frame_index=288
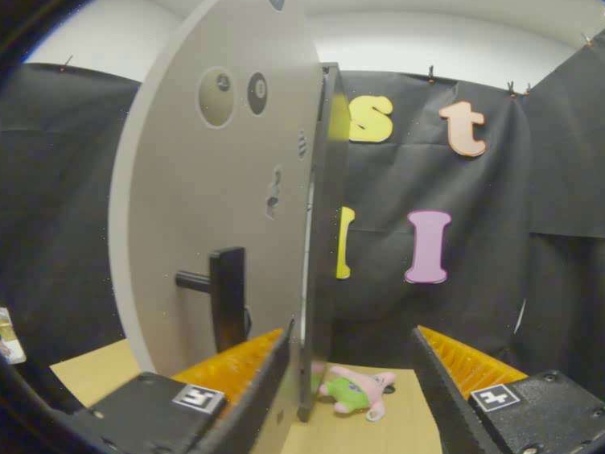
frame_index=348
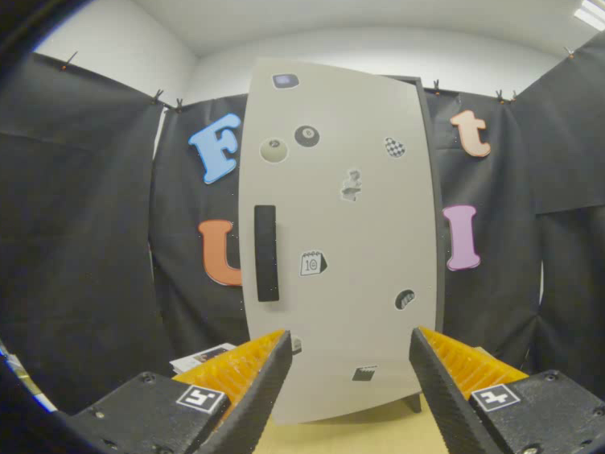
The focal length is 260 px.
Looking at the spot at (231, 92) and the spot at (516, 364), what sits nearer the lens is the spot at (516, 364).
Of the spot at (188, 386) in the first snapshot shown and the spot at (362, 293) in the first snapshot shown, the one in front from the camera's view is the spot at (188, 386) in the first snapshot shown.
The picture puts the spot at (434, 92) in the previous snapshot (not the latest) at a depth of 88 centimeters.
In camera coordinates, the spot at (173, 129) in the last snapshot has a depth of 120 centimeters.
